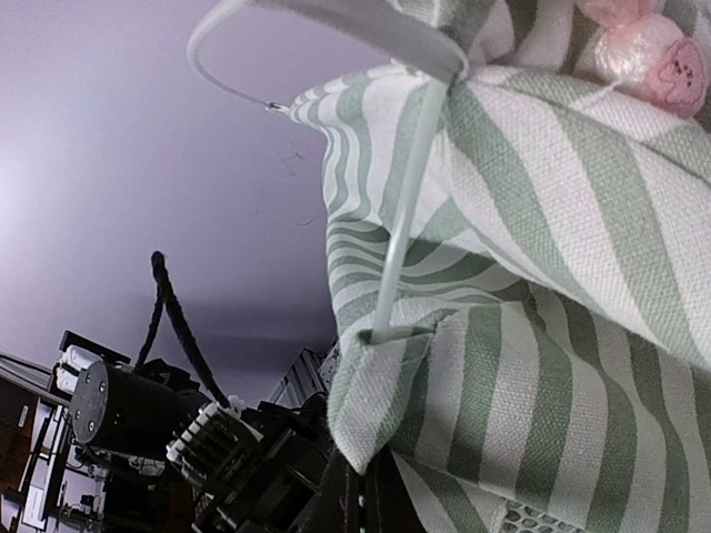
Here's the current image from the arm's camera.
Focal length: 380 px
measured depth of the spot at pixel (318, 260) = 650 millimetres.
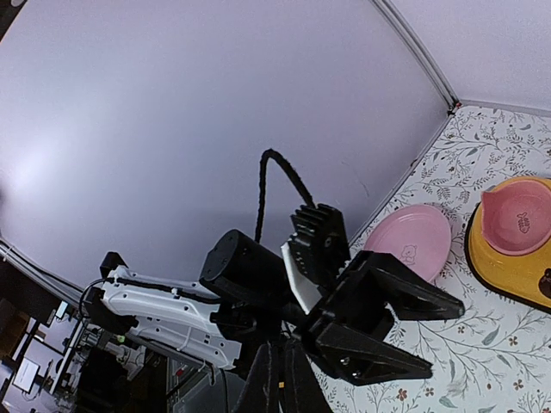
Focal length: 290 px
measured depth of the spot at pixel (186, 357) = 733 millimetres.
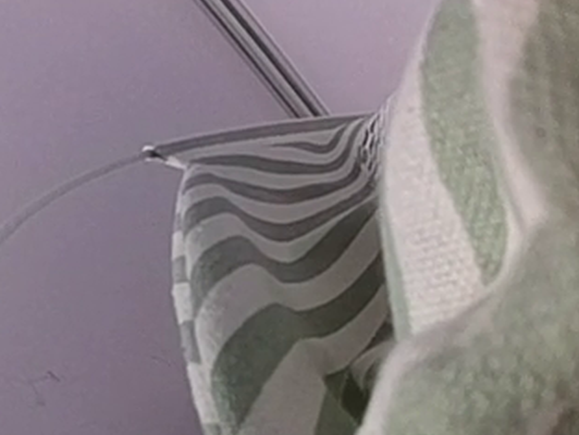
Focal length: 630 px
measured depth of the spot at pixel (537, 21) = 65 millimetres.
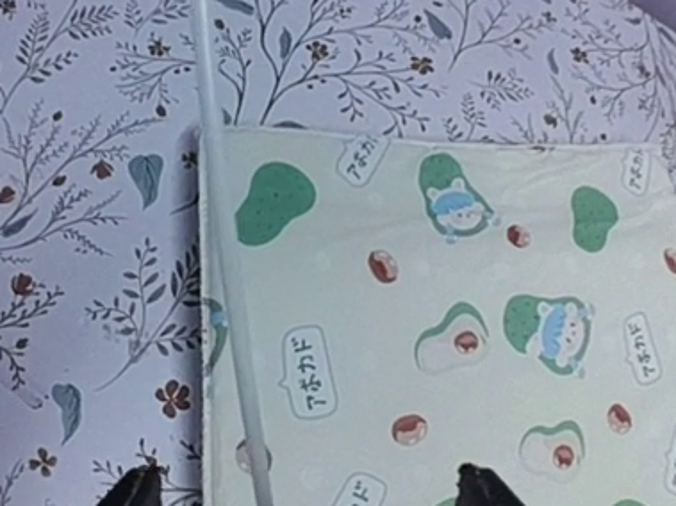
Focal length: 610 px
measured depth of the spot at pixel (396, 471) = 269 millimetres.
